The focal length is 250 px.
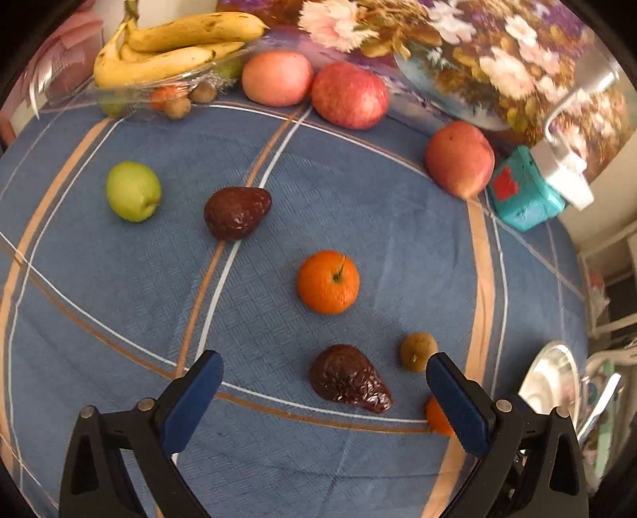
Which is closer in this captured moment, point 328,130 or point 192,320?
point 192,320

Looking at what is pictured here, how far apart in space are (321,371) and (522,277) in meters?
0.254

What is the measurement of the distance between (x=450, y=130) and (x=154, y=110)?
0.294 metres

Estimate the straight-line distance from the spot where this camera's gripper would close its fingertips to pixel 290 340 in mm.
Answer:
22

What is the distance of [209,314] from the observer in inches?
5.30

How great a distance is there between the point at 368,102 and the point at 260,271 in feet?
0.583

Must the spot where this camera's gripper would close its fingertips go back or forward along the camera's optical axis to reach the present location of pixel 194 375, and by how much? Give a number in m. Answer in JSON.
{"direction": "back", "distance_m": 0.053}

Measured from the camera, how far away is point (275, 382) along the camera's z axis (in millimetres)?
133

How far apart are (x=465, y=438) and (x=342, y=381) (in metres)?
0.068

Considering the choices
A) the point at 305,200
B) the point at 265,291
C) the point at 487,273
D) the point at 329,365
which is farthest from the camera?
the point at 487,273

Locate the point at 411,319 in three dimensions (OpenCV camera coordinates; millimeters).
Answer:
(63, 28, 163)

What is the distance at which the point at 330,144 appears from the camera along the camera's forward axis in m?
0.195

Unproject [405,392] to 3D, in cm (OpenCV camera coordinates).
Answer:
(5.7, 7.7, 14.9)

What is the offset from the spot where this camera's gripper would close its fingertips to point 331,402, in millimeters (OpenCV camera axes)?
(6, 40, 6)

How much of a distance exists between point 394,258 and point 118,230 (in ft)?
0.680

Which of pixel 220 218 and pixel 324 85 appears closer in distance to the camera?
pixel 220 218

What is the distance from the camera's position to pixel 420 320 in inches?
6.47

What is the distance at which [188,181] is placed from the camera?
155mm

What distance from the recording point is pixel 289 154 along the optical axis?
0.591ft

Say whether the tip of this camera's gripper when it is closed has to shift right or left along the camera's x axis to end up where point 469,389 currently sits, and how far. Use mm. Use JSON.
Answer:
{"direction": "right", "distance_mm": 55}

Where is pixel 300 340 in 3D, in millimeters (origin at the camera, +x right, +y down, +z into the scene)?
(-13, 36, 144)

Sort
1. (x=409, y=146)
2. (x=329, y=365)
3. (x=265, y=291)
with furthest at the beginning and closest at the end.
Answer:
(x=409, y=146), (x=265, y=291), (x=329, y=365)

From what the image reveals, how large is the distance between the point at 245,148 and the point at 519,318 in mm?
305

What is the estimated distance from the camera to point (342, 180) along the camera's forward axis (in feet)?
0.602

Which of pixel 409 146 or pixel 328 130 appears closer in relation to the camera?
pixel 328 130

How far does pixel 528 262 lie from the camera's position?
0.753ft

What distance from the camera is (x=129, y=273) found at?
0.126 meters
